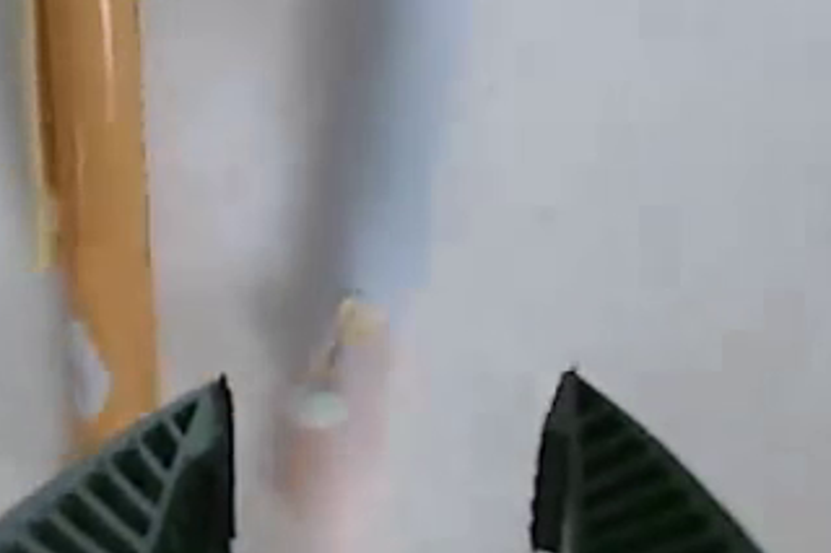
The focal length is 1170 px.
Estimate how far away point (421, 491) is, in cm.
16.8
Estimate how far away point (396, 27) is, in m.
0.153
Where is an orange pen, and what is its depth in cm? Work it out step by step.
Pixel: (94, 102)
Edges: (24, 112), (144, 106)
Apparent size = sqrt((144 - 24)^2 + (112 - 106)^2) = 120 px
True size ≈ 1.6 cm
Depth = focal length * true size / apparent size = 1170 * 1.6 / 120 = 15.6 cm
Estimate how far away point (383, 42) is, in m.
0.153
